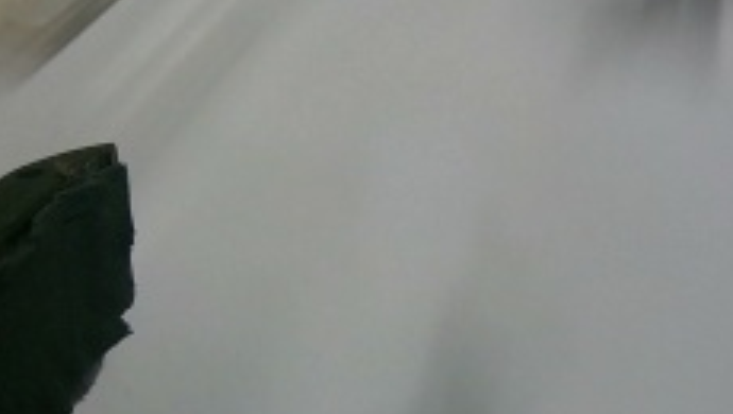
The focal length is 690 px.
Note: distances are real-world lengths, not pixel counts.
The Euclidean distance from the spot at pixel <444, 285> to the spot at pixel <390, 132> measures 0.069 m.
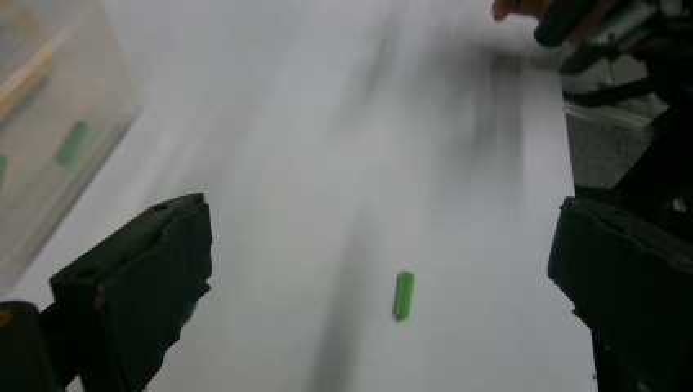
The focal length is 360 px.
The Euclidean distance from the spot at pixel <303, 67> to the spot at pixel <492, 177> measures 0.160 m.
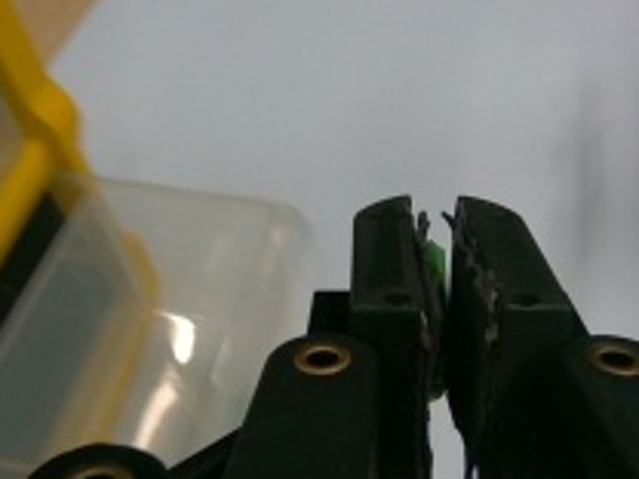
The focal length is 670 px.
The Euclidean distance from the spot at pixel <90, 158> to the spot at pixel <148, 59> measures 0.091 m.
